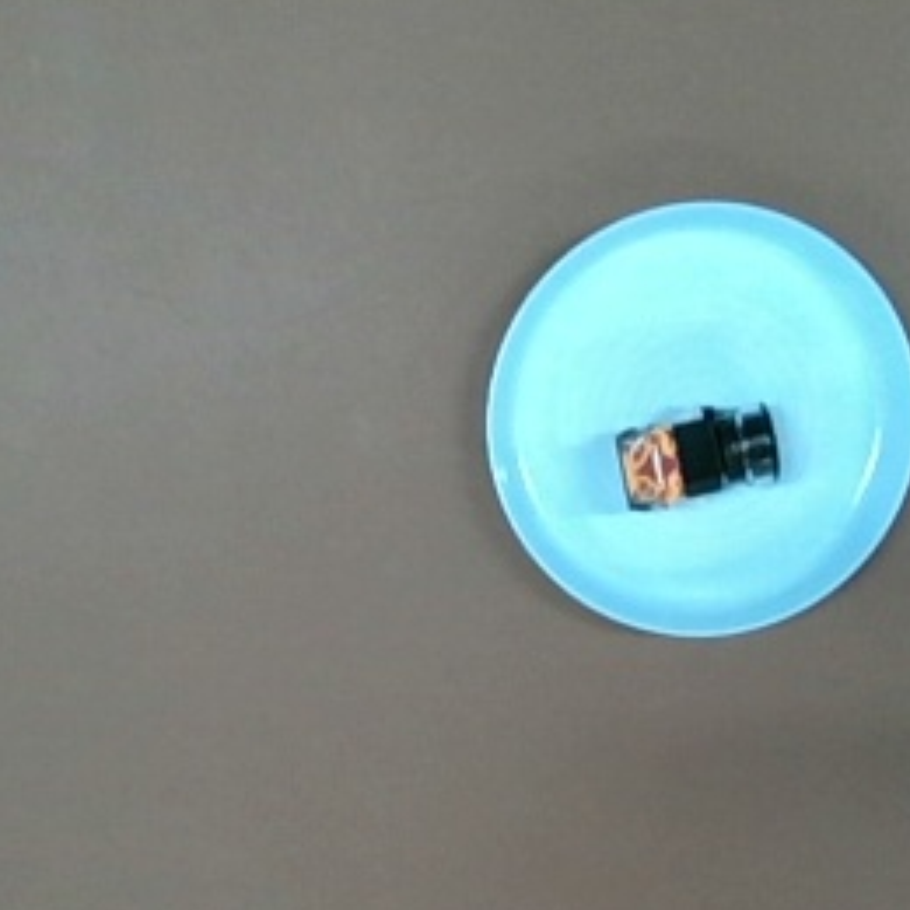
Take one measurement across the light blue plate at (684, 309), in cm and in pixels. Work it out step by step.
Actual size ≈ 18.5 cm
Opposite edges: (703, 204), (703, 635)
Size in the image = 635 - 204 = 431 px
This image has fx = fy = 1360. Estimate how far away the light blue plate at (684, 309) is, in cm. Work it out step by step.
Depth = focal length × actual size / size in the image = 1360 × 18.5 / 431 = 58.4 cm
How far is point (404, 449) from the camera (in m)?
0.611
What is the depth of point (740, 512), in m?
0.603
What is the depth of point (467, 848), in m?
0.644
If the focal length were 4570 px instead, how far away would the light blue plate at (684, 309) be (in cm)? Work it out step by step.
Depth = focal length × actual size / size in the image = 4570 × 18.5 / 431 = 196.2 cm
